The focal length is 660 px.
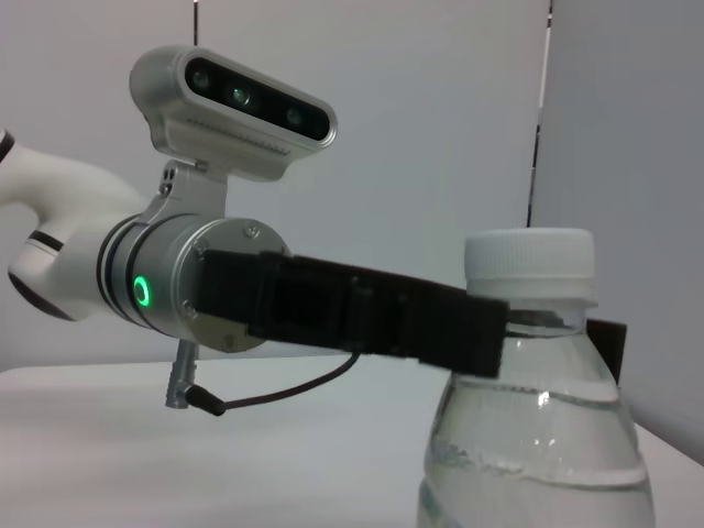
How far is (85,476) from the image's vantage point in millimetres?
480

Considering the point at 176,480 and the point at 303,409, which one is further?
the point at 303,409

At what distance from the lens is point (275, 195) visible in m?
0.737

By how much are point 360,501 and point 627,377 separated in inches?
13.15

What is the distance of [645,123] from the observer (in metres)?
0.649

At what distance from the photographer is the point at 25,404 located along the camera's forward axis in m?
0.599

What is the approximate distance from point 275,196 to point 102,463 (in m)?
0.340

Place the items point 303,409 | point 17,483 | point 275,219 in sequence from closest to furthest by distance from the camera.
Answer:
point 17,483
point 303,409
point 275,219

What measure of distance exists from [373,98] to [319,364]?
1.001 ft

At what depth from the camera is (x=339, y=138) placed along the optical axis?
74.7 centimetres

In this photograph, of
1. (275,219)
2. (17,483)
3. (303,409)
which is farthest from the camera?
(275,219)

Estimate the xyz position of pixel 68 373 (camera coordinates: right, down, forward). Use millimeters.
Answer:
(-293, 109, 678)

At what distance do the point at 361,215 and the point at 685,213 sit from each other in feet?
1.104

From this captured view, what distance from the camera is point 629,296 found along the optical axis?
0.663 meters

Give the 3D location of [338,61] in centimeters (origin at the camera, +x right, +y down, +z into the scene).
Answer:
(-2.3, -22.3, 73.0)

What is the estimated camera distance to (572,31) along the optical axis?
2.497 feet

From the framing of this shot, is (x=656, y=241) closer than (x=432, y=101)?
Yes

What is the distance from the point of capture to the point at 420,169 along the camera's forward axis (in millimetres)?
785

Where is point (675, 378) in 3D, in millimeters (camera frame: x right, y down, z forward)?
(285, 102, 605)

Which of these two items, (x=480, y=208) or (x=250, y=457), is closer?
(x=250, y=457)

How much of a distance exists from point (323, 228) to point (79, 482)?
381 mm

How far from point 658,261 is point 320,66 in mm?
397

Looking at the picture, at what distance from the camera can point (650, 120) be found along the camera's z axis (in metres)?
0.640
